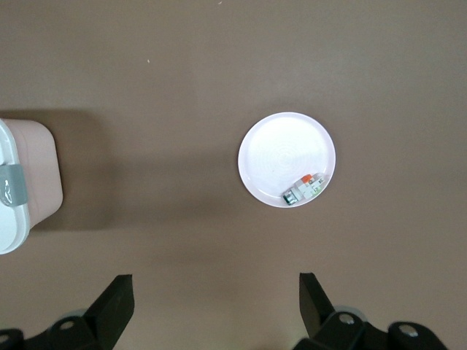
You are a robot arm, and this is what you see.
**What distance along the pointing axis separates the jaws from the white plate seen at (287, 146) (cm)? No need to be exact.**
The white plate seen at (287, 146) is 39 cm ahead.

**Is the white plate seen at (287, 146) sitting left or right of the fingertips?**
Right, as far as I can tell.

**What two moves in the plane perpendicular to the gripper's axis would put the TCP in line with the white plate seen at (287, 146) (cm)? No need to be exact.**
Aligning the claw with the white plate seen at (287, 146) in the gripper frame takes 12 cm to the right and 7 cm up.

